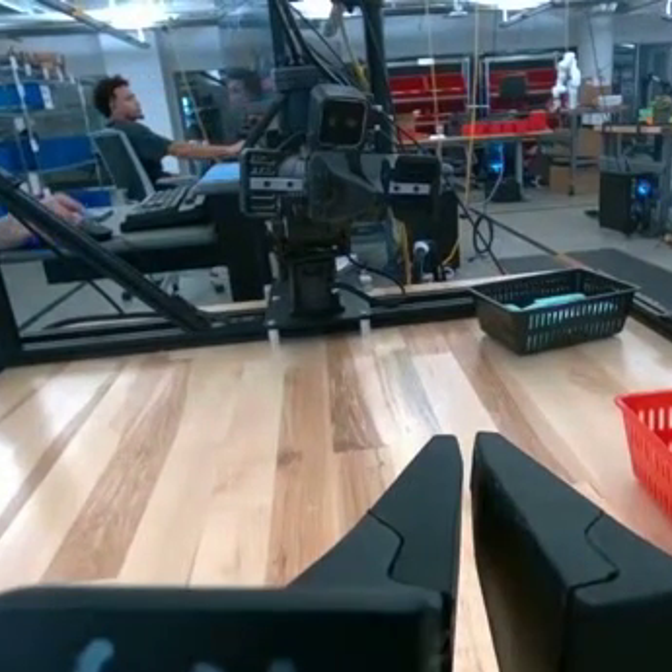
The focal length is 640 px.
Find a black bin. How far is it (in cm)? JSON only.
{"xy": [550, 328], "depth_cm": 67.0}
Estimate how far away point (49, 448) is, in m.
0.544
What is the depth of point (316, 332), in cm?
77.0
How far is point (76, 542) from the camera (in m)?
0.417
